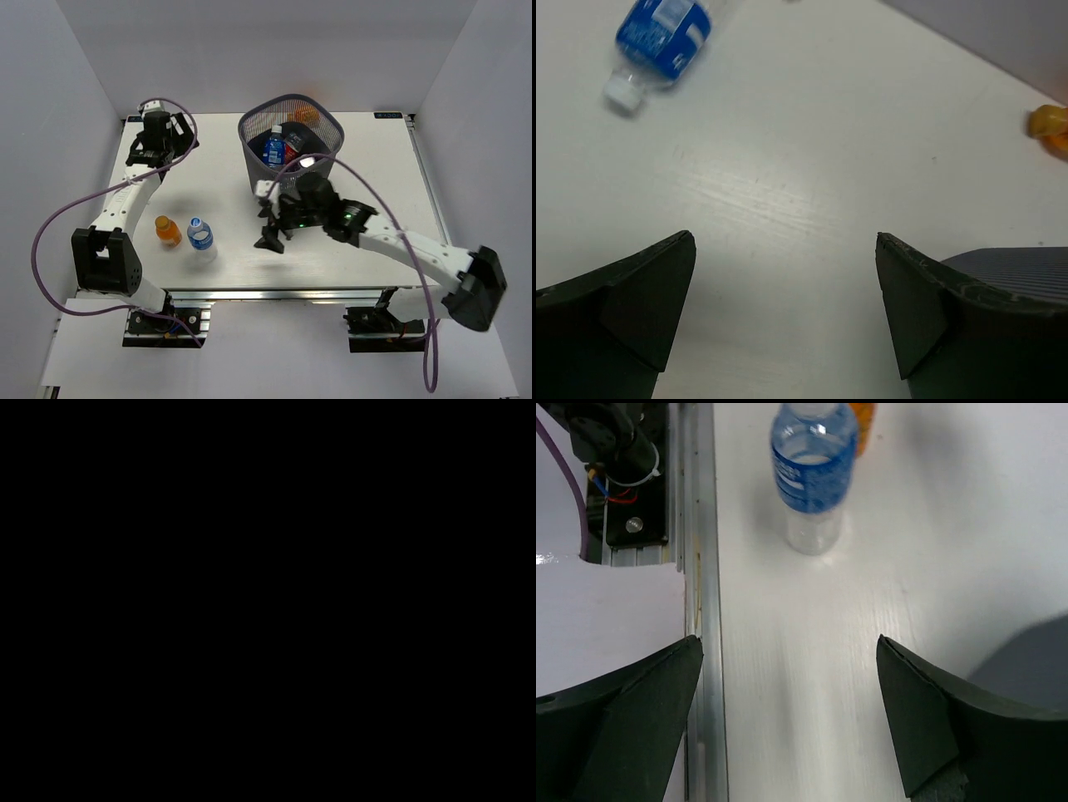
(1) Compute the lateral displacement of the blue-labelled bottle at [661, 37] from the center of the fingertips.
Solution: Left: 11.2 centimeters
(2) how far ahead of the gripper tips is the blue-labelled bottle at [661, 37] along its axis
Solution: 20.3 centimeters
